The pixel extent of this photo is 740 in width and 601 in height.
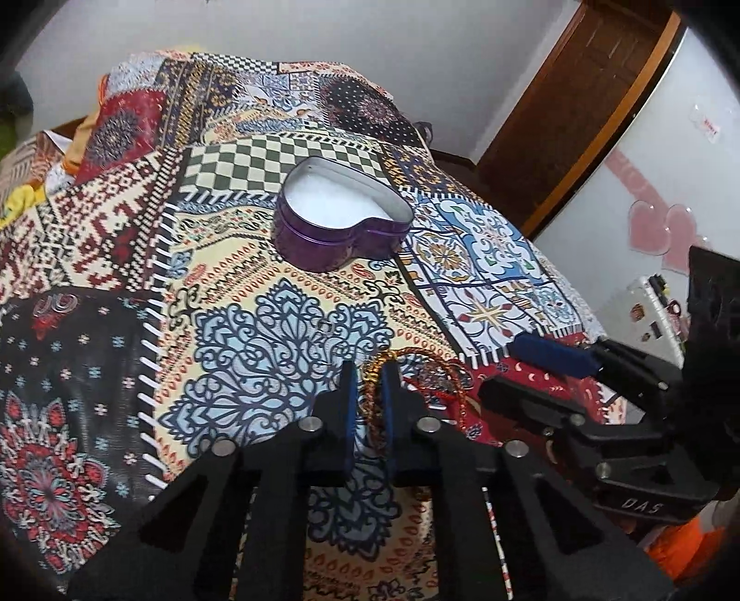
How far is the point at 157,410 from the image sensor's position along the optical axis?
0.311 feet

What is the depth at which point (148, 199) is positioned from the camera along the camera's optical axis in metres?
0.162

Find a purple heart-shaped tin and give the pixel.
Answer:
(340, 222)

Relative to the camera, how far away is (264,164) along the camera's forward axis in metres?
0.225

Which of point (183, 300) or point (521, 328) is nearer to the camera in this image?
point (183, 300)

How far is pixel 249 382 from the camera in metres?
0.111

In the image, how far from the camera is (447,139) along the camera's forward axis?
1773mm

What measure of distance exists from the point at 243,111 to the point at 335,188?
34.0cm

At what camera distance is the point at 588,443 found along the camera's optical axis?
0.073m

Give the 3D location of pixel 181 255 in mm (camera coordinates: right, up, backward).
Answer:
(-122, 27, -152)

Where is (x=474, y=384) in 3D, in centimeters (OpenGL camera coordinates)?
(5.7, -4.7, -14.4)

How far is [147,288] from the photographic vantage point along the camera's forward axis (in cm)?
13.3

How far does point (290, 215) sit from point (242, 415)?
11.0 centimetres

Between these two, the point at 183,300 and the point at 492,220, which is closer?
the point at 183,300

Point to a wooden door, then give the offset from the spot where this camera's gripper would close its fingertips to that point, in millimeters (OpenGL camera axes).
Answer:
(569, 107), offset (1254, 1246, -1025)

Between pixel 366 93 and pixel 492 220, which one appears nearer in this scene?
pixel 492 220

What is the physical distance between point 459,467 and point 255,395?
0.086 meters

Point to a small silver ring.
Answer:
(324,327)

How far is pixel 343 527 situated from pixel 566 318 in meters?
0.284

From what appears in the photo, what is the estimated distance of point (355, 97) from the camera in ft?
1.858
